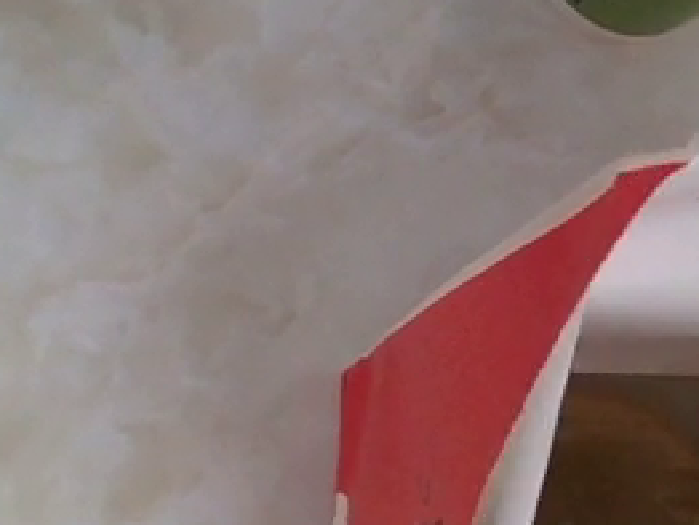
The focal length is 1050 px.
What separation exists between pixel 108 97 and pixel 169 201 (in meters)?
0.040

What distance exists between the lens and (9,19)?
34.6cm

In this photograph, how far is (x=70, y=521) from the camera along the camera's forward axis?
1.071 ft

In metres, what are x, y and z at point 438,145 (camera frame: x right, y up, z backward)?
(0.030, 0.040, -0.354)

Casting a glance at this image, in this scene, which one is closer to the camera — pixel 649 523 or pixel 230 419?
pixel 649 523

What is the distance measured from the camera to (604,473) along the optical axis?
312mm

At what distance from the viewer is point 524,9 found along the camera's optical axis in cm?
36.4

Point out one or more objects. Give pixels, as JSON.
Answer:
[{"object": "paper bag", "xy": [460, 353]}]

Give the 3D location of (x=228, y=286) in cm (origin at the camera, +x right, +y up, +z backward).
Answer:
(-3.9, -0.8, -34.1)

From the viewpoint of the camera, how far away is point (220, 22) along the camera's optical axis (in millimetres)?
353

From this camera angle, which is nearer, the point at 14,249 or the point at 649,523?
the point at 649,523

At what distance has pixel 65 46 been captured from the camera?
347mm

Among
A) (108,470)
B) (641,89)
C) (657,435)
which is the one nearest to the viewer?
(657,435)

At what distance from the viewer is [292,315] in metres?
0.341

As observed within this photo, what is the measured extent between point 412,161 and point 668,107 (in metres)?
0.094

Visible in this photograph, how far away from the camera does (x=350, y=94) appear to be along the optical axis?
35.4 cm

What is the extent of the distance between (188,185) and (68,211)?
0.039 meters
